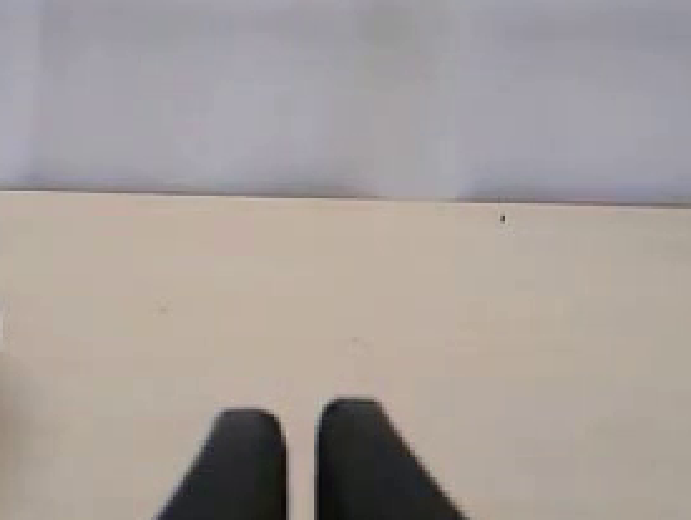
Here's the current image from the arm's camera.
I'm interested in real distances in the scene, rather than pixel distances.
Point <649, 275> and point <41, 48> sit about 353 millimeters from each other.
Point <591, 385> and point <54, 119> sit about 336 millimeters from each other.
Point <488, 207> and point <541, 488> sit about 273 millimeters from each other.
